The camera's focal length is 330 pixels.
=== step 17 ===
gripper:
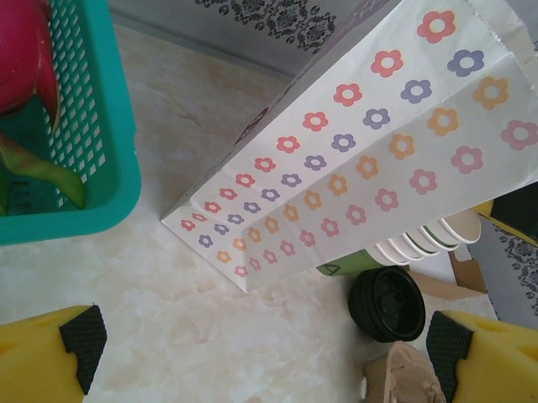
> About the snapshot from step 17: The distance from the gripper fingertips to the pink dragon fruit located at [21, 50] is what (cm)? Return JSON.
{"answer_cm": 23.7}
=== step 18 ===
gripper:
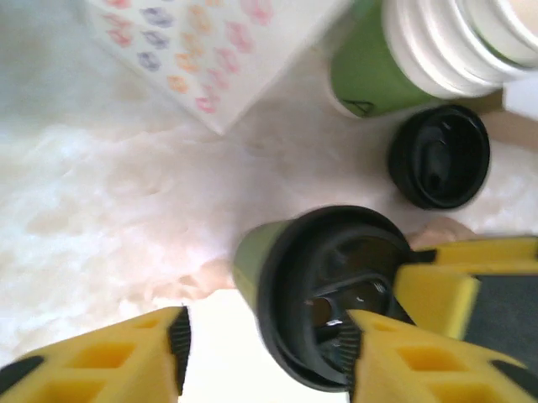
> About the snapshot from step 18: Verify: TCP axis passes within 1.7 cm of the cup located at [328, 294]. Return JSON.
{"answer": false}
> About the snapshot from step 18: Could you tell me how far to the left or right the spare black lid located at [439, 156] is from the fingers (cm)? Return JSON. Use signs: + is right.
{"right_cm": 15.3}
